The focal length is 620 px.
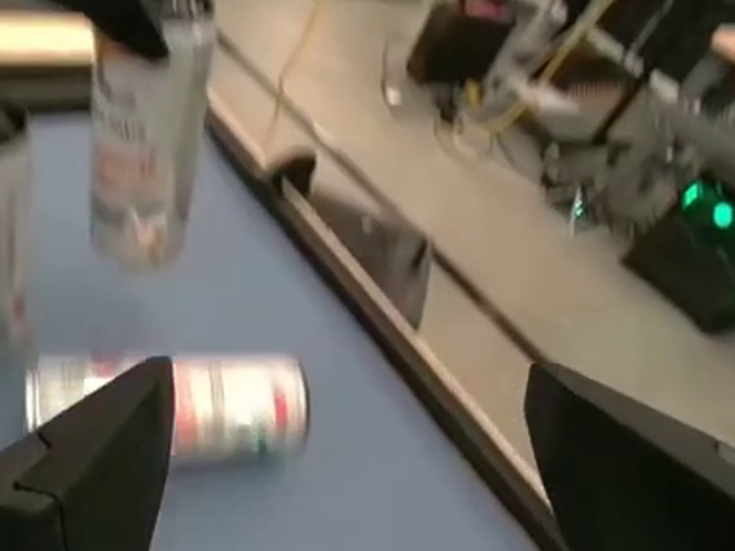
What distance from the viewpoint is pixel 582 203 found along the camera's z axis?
2967 mm

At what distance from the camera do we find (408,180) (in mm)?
2555

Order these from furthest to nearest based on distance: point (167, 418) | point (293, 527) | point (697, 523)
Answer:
point (293, 527)
point (167, 418)
point (697, 523)

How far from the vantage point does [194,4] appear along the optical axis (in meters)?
0.27

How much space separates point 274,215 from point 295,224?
0.03m

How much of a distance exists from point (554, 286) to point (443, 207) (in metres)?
0.52

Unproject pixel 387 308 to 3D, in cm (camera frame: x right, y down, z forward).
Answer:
(1.5, 2.8, 52.4)

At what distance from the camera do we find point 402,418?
1.509 ft

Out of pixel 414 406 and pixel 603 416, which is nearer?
pixel 603 416

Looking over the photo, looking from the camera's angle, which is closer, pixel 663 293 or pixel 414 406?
pixel 414 406

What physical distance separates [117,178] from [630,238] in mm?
2935

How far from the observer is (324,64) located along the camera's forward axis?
3033mm

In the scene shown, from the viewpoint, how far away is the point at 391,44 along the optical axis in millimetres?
3547

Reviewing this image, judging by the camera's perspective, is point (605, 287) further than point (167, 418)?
Yes

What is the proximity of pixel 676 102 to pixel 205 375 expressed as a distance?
284.3 cm

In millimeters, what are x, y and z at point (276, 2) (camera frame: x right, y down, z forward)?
(-501, -1488, 3343)

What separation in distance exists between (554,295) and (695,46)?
136.7cm

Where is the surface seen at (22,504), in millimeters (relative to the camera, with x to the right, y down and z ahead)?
(-33, 22, 55)

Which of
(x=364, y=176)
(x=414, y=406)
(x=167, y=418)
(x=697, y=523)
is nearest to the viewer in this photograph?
(x=697, y=523)

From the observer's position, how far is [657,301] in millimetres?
2648

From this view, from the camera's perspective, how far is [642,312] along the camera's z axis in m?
2.53

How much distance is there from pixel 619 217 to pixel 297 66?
1671 millimetres

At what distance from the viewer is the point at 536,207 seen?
282.4cm
